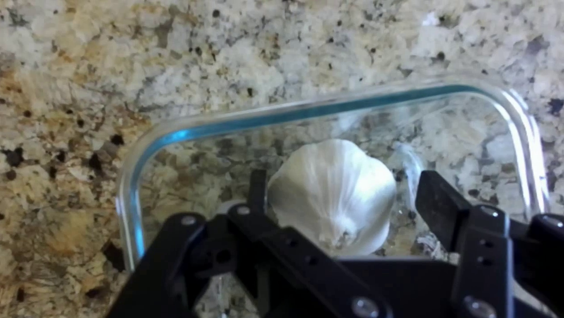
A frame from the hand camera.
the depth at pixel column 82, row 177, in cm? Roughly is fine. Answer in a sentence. From the lens, pixel column 82, row 177 is about 19 cm away.
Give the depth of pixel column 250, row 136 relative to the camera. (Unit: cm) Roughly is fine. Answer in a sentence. From where the picture was taken, pixel column 250, row 136 is about 19 cm away.
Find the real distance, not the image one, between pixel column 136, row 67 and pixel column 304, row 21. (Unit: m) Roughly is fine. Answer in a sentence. The real-world distance between pixel column 136, row 67 and pixel column 304, row 21 is approximately 0.10 m.
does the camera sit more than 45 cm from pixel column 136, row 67 no
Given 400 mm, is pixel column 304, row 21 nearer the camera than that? yes
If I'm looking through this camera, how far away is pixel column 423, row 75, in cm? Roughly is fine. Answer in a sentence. Pixel column 423, row 75 has a depth from the camera of 19 cm.
